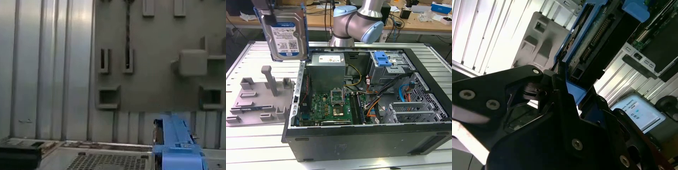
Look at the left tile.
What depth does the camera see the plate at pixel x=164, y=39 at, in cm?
I'd estimate 46.0 cm.

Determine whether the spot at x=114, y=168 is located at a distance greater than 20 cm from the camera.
Yes.

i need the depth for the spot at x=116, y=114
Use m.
About 0.483 m.

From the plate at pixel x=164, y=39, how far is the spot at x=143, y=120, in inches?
I get 5.1 in.

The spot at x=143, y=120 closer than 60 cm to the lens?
Yes.

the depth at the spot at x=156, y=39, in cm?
About 46.2 cm from the camera.

